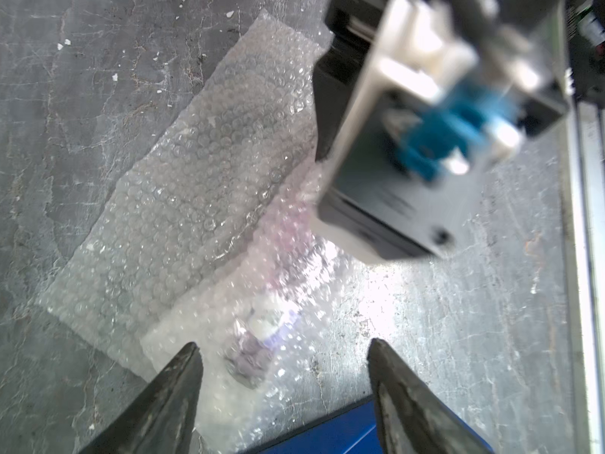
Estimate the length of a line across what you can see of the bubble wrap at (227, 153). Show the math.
Actual size ≈ 30.3 cm
Edges: (91, 343), (309, 41)
Size in the image = √((309 − 91)² + (343 − 41)²) = 372 px
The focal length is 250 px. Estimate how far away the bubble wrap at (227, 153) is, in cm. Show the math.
Depth = focal length × actual size ÷ size in the image = 250 × 30.3 ÷ 372 = 20.4 cm
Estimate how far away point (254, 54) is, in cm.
24.3
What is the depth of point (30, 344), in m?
0.172
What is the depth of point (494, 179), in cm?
24.8
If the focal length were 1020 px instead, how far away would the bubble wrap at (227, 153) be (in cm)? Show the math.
Depth = focal length × actual size ÷ size in the image = 1020 × 30.3 ÷ 372 = 83.1 cm
